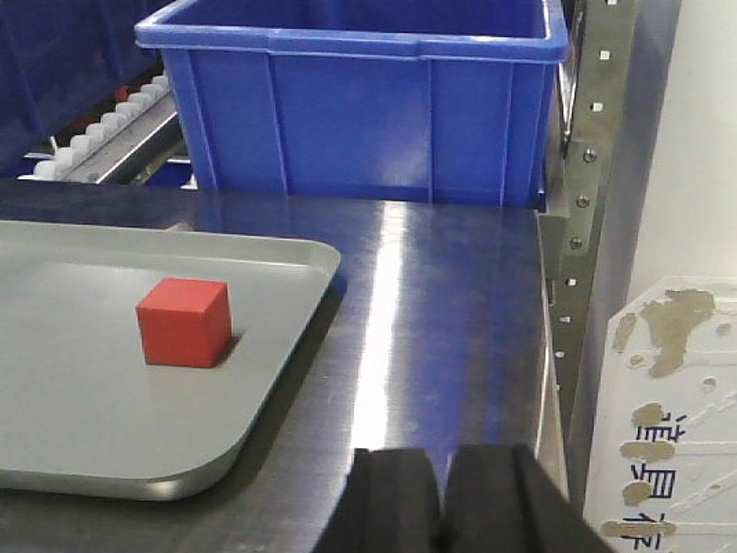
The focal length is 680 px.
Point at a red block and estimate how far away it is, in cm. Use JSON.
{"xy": [183, 322], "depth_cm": 35.3}
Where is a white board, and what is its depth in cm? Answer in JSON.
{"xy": [717, 441], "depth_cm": 97.1}
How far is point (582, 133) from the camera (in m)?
0.709
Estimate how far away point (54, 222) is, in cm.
55.3
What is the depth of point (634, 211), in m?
0.867
